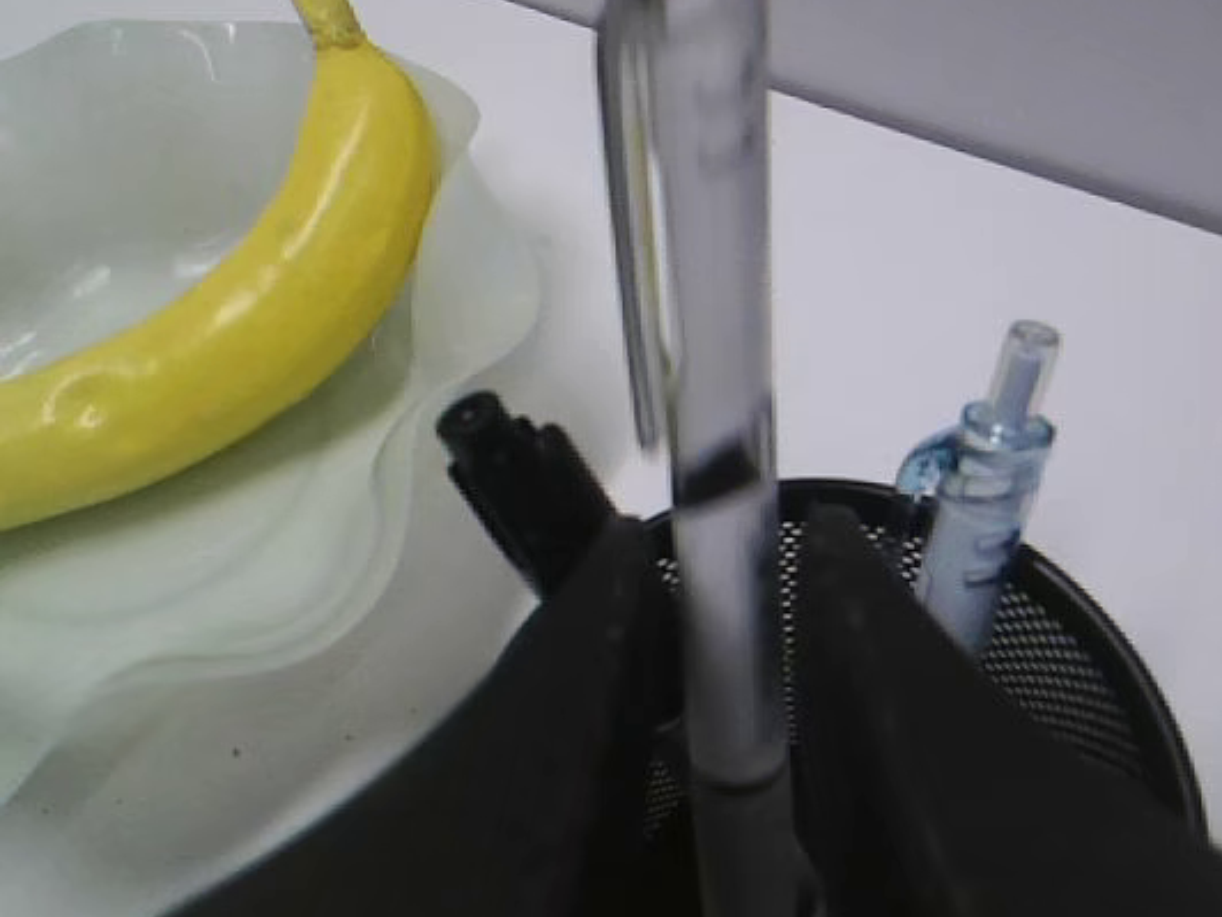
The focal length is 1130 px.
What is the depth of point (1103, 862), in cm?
6.3
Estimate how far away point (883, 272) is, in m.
0.30
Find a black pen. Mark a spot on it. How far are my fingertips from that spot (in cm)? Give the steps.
Where the fingertips would meet: pixel (729, 607), depth ≈ 12.1 cm
Black pen: pixel (517, 460), depth ≈ 12.7 cm
Ahead = object depth − fingertip depth = 12.7 − 12.1 = 0.6 cm
Right of the fingertips ≈ -2.4 cm
Down from the fingertips ≈ -1.5 cm
Total distance = √(ahead² + right² + down²) = √(0.6² + (-2.4)² + (-1.5)²) = 2.9 cm
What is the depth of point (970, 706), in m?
0.08
